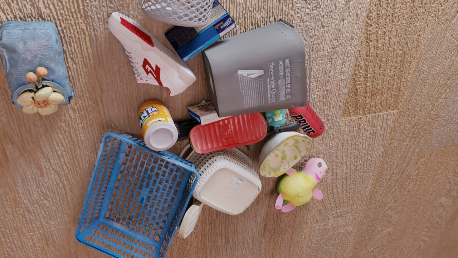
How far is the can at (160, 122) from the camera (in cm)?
81.0
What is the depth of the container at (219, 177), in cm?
97.6
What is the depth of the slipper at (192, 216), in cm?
96.0
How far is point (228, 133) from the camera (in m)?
0.873
